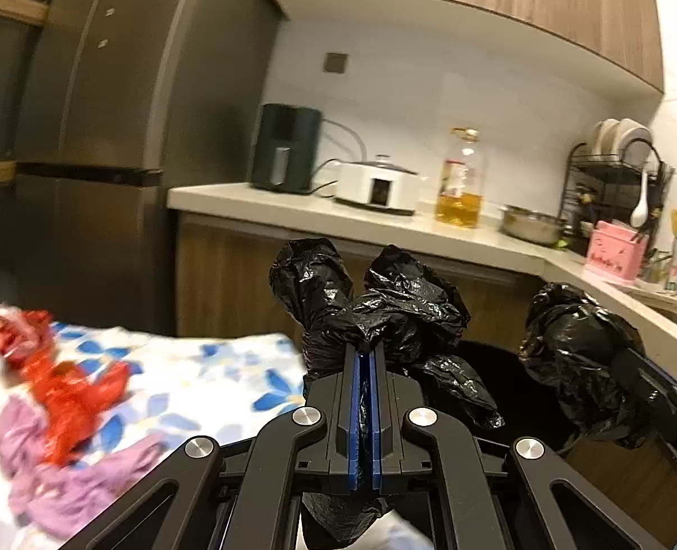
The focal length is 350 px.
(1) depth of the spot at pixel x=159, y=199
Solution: Roughly 0.783 m from the viewpoint.
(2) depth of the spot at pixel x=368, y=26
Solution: Roughly 1.129 m from the viewpoint.
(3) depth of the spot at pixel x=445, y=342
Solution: Roughly 0.132 m from the viewpoint.
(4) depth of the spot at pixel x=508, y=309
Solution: Roughly 0.812 m from the viewpoint.
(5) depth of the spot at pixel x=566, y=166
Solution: Roughly 1.174 m from the viewpoint.
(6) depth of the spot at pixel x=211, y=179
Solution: Roughly 1.035 m from the viewpoint.
